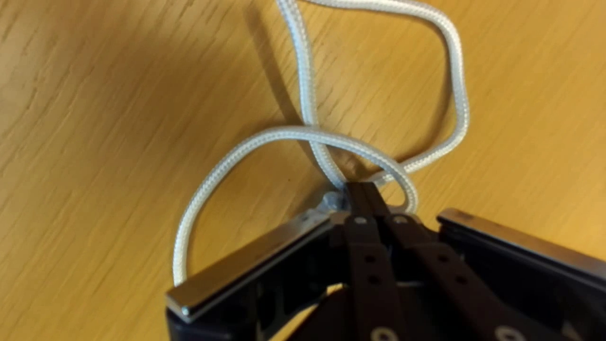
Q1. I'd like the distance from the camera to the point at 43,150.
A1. roughly 141 millimetres

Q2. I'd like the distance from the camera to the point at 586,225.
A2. roughly 224 millimetres

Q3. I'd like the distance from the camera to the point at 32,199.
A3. roughly 145 millimetres

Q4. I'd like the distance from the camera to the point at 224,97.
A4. roughly 153 millimetres

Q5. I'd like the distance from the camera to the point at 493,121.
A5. roughly 189 millimetres

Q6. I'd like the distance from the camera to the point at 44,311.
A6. roughly 157 millimetres

